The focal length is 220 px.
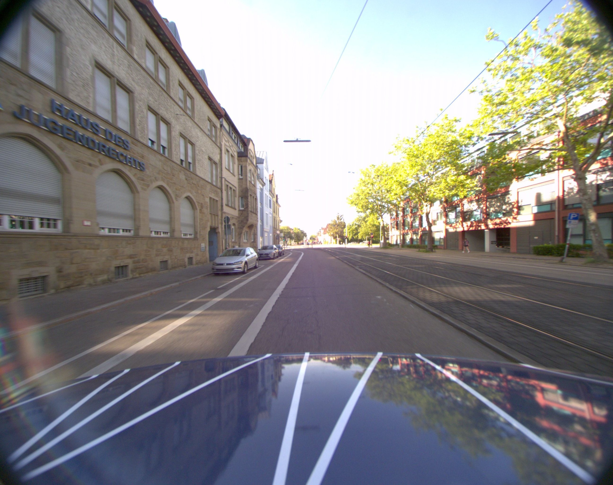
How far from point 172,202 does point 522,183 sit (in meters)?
30.0

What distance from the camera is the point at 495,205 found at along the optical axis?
2417cm

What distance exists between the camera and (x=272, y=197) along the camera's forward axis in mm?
44311

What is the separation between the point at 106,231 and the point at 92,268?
1719 mm

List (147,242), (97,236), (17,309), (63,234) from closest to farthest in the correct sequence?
(17,309) < (63,234) < (97,236) < (147,242)

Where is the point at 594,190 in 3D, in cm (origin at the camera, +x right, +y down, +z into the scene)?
(2076, -395, 1557)

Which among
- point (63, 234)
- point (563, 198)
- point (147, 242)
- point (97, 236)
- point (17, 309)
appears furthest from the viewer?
point (563, 198)

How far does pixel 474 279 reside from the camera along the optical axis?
7.95m

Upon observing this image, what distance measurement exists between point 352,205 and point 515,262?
36.7 m

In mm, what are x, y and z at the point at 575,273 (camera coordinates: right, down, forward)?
(12197, 1290, 9796)

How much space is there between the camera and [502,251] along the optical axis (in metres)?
25.1

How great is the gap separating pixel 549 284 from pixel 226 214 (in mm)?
21300

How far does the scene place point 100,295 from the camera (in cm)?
734

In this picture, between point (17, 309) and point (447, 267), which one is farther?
point (447, 267)

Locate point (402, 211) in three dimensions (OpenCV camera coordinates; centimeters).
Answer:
(2105, -742, 4762)

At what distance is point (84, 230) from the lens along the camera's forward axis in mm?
7773

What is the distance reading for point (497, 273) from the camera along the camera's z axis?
9200mm

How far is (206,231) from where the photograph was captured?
54.8 ft

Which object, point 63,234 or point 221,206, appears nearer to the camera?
point 63,234

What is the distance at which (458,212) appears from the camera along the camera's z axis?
30.3 meters

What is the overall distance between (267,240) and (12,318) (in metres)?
33.7

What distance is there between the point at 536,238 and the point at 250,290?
25997 mm

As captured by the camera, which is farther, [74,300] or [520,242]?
[520,242]
